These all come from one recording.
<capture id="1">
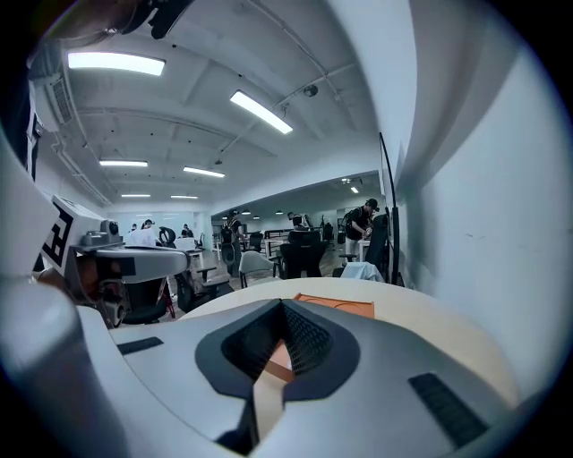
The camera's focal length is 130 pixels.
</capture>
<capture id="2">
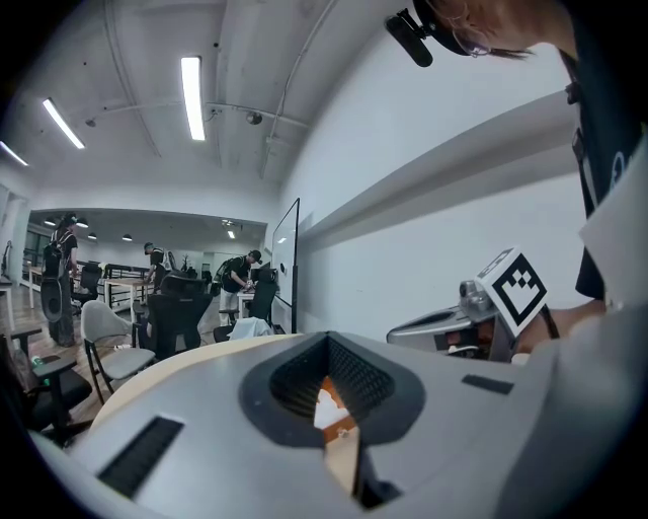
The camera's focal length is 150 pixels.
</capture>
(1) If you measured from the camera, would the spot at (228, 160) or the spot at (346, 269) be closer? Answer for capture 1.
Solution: the spot at (346, 269)
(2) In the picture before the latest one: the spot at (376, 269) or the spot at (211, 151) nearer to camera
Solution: the spot at (376, 269)
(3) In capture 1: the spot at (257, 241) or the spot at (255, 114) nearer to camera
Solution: the spot at (255, 114)
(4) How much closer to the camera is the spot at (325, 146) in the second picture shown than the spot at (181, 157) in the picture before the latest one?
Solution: 218 cm
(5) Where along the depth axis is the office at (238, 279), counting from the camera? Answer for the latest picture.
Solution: 217 cm
